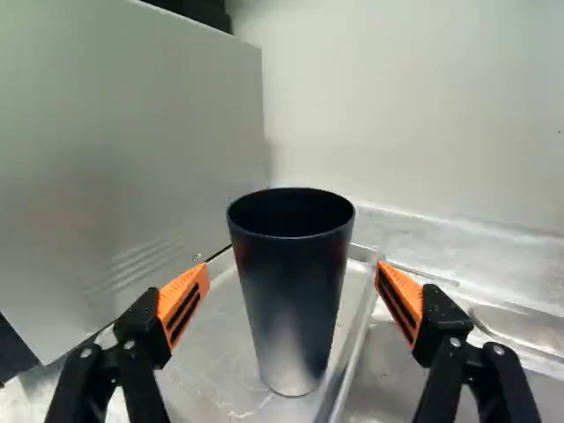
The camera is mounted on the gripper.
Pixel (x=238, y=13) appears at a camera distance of 0.380 m.
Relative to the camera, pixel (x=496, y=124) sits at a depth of 0.270 m.
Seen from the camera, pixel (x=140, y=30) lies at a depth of 0.183 m.
